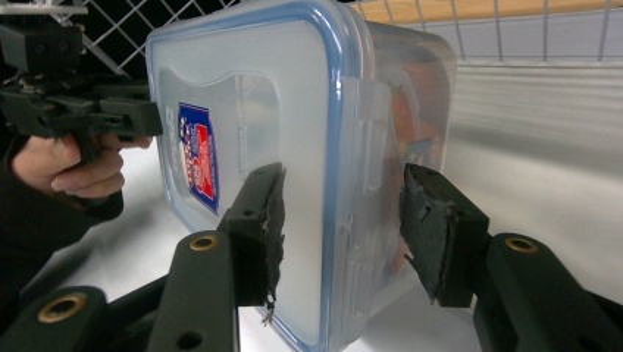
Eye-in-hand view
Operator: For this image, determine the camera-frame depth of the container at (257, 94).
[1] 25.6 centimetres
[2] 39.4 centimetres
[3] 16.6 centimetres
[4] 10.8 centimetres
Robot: [4]
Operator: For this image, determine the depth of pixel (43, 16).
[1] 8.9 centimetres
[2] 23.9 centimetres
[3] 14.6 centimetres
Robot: [2]
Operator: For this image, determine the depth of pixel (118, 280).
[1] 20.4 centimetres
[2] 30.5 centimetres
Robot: [2]
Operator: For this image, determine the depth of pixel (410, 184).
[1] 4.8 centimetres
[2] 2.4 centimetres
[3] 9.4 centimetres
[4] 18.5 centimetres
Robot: [3]
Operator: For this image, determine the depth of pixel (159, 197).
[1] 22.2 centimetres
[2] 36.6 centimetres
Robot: [2]
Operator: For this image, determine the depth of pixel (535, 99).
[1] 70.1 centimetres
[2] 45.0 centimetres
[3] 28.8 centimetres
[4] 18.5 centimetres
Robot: [4]
